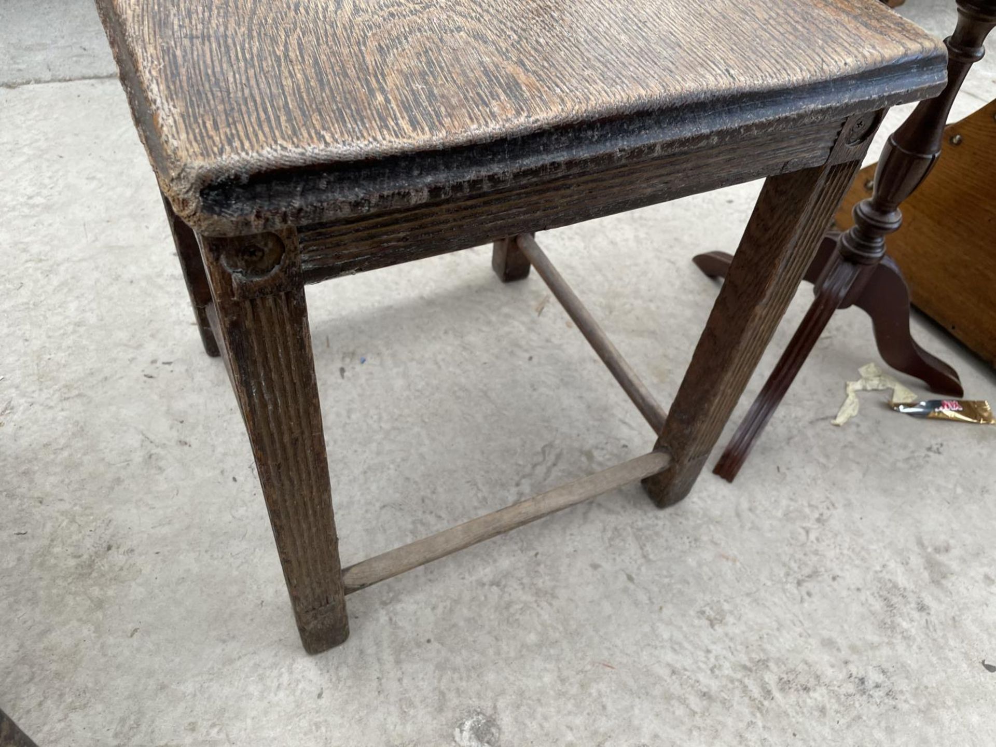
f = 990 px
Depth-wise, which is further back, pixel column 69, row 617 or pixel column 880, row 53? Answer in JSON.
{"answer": "pixel column 69, row 617"}
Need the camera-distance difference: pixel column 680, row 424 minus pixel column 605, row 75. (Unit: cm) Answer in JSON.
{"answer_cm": 47.4}
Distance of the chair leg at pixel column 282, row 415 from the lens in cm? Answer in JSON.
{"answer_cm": 82.0}
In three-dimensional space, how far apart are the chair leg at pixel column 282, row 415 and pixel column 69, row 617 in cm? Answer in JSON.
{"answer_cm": 51.3}
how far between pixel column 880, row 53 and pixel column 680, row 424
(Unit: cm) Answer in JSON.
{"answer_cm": 52.6}
